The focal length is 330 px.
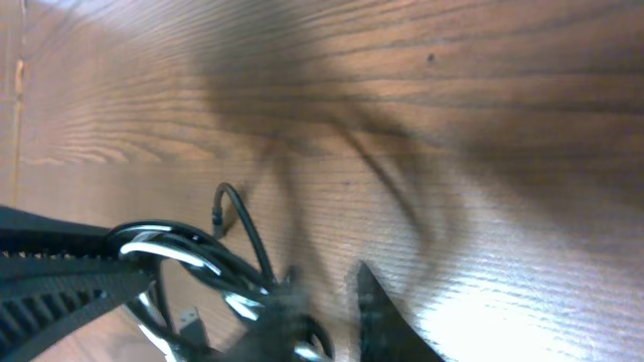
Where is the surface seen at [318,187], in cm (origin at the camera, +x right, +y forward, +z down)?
(0.0, 20.3, 0.5)

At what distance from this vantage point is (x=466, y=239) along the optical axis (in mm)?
151

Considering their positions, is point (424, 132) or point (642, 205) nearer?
point (642, 205)

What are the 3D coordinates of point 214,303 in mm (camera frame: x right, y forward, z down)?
(-84, 261, 99)

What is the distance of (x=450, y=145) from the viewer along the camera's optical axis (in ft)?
0.516

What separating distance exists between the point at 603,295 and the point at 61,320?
0.656 ft

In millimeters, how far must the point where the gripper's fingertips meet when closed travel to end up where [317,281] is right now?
110

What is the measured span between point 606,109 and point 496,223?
0.060 metres

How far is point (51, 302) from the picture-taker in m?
0.110

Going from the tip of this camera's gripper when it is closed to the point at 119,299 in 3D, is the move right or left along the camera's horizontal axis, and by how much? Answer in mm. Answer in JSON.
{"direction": "left", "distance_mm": 77}

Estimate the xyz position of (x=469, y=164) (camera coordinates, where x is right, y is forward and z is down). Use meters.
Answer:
(0.070, 0.152, -0.007)

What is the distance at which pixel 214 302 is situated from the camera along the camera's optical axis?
0.261m

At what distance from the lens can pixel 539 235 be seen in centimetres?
13.4

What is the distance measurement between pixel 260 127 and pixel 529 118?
16.6 cm

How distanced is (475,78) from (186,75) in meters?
0.247

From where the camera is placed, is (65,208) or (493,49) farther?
(65,208)

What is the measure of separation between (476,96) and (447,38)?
0.110 feet

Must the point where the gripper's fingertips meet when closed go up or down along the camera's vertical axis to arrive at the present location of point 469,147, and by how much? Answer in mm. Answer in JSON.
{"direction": "up", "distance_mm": 50}

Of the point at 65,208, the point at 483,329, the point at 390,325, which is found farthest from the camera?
the point at 65,208

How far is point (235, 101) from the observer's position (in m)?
0.254

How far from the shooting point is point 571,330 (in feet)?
0.418

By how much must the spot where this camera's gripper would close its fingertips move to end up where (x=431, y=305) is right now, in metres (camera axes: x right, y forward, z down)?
(0.055, 0.065, 0.027)

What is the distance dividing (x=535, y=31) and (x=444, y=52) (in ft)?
0.125

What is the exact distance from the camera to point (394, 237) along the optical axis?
0.566 feet

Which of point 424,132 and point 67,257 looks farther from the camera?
point 424,132

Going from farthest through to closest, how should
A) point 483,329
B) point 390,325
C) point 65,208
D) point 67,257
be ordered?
point 65,208, point 483,329, point 67,257, point 390,325

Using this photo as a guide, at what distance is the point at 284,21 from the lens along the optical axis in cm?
22.6
